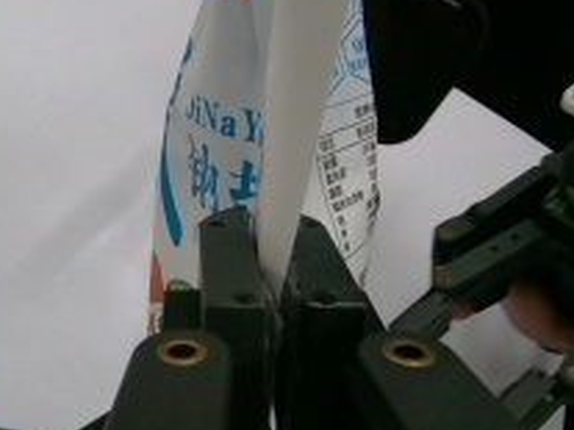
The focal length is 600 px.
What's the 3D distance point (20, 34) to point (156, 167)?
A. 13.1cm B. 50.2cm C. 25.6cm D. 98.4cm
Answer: A
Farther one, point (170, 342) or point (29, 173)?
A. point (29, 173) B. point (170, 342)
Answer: A
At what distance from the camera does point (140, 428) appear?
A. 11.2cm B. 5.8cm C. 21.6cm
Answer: B
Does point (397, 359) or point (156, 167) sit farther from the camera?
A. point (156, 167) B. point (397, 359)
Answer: A
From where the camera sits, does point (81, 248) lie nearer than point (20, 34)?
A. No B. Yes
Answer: B
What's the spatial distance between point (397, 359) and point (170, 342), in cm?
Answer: 2.8cm
